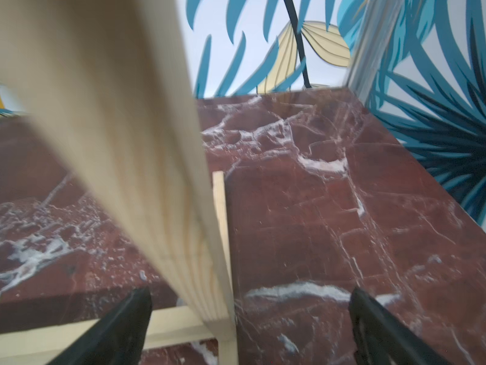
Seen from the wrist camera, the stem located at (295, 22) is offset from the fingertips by 8.2 cm to the right.
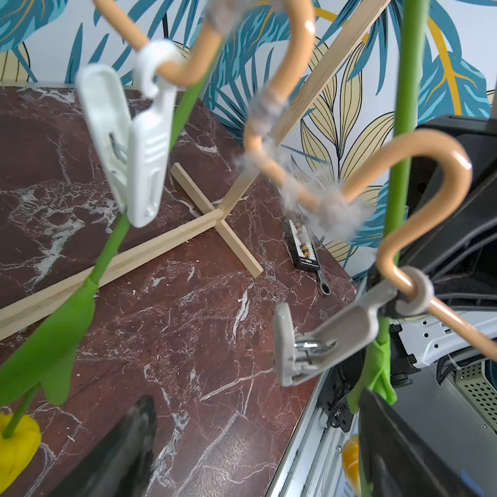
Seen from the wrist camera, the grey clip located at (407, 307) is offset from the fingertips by 5.1 cm to the right.
